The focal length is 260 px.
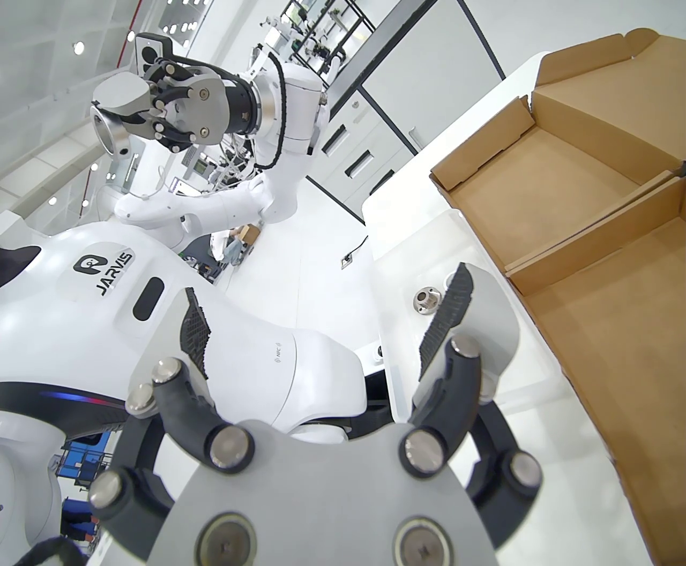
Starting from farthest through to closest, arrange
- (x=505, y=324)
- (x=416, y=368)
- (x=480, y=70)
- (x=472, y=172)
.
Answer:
(x=480, y=70)
(x=472, y=172)
(x=416, y=368)
(x=505, y=324)

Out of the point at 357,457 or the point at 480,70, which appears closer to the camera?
the point at 357,457

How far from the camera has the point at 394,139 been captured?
3.066ft

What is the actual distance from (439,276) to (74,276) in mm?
556

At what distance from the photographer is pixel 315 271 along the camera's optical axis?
2540 millimetres

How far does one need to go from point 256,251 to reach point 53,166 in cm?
388.7

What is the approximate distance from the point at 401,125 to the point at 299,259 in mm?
2195

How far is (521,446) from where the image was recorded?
29.8 centimetres

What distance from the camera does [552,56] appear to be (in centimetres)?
41.2

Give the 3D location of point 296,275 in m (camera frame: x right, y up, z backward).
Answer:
(-0.366, -0.013, -2.860)

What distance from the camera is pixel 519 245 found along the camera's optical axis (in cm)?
40.7

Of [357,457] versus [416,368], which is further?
[416,368]

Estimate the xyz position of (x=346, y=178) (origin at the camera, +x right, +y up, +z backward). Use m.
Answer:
(0.068, 0.385, -1.029)

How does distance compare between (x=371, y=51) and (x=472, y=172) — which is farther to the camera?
(x=371, y=51)

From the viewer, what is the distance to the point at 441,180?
21.80 inches

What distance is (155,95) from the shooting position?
23.2 cm

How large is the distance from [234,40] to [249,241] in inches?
141.42

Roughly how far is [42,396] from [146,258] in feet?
0.62

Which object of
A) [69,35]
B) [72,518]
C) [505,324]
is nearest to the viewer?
[505,324]

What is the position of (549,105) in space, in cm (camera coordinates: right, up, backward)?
(39.4, 29.9, -41.8)

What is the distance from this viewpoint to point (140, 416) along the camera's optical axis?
7.2 centimetres

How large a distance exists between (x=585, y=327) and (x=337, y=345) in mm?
421

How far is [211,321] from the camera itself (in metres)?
0.42
